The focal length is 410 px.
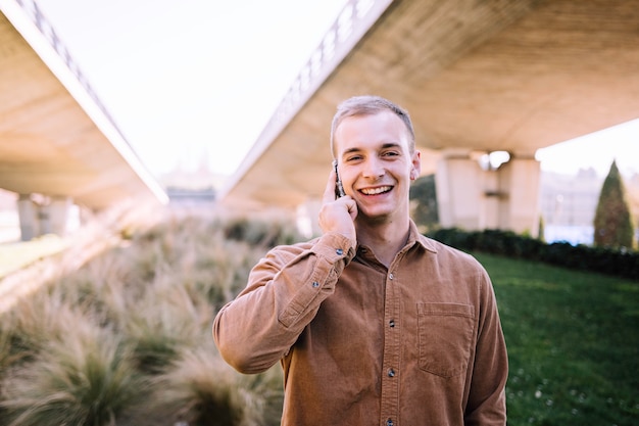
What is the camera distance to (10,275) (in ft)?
17.6

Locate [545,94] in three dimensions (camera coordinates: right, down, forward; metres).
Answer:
(6.61, -3.46, 12.05)

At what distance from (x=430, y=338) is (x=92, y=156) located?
18.0 metres

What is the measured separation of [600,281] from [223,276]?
28.9ft

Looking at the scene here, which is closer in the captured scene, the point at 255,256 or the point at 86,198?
the point at 255,256

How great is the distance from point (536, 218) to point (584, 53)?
32.2ft

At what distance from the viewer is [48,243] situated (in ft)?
27.8

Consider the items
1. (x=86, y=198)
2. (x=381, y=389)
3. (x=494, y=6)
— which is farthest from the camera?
(x=86, y=198)

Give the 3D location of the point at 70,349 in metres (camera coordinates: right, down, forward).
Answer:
(-2.13, 1.17, 3.53)

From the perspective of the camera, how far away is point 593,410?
4.04 metres

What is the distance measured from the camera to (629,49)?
29.7 feet

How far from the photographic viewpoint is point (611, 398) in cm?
427

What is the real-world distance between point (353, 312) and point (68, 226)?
78.0ft

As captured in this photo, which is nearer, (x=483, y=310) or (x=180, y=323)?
(x=483, y=310)

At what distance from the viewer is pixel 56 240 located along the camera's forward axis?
8.76 meters

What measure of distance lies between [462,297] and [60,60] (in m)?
12.4

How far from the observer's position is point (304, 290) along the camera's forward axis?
144 centimetres

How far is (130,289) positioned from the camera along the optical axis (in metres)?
6.04

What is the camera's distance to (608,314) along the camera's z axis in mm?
7012

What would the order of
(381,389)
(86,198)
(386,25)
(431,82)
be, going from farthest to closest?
(86,198), (431,82), (386,25), (381,389)

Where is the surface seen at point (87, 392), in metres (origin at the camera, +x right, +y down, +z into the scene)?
(-1.82, 1.41, 3.24)

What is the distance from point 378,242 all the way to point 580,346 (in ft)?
17.2

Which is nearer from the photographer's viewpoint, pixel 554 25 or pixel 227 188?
pixel 554 25
